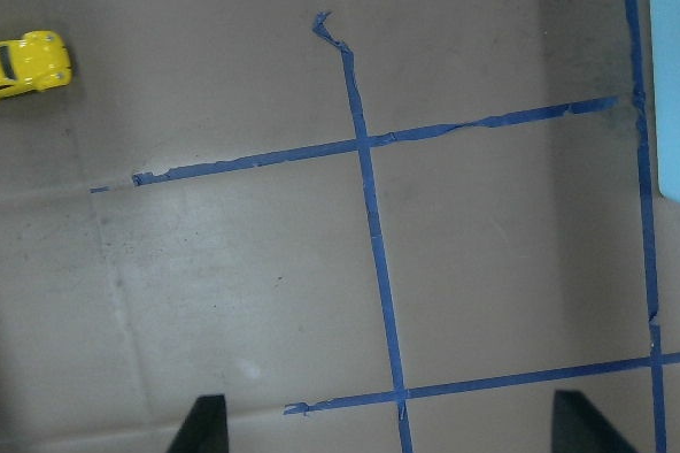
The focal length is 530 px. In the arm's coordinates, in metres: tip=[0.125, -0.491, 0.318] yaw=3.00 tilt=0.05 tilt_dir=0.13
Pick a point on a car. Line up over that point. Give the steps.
Car: pixel (20, 63)
Where the gripper would land: (379, 237)
Gap right in the picture ≈ -0.296 m
Gap up in the picture ≈ 0.157 m
Picture right, in the arm's axes = (cos(yaw), sin(yaw)) = (cos(3.00), sin(3.00)) = (-0.990, 0.141)
Picture up, in the arm's axes = (-sin(yaw), cos(yaw)) = (-0.141, -0.990)
Move = gap right × picture right + gap up × picture up = -0.296 × (-0.990, 0.141) + 0.157 × (-0.141, -0.990) = (0.271, -0.197) m
Goal = tip + move = (0.125, -0.491) + (0.271, -0.197) = (0.396, -0.688) m
Distance to move = √(0.271² + (-0.197)²) = 0.335 m
Lined up already (within 0.02 m)? 0.335 ≥ 0.02, so no
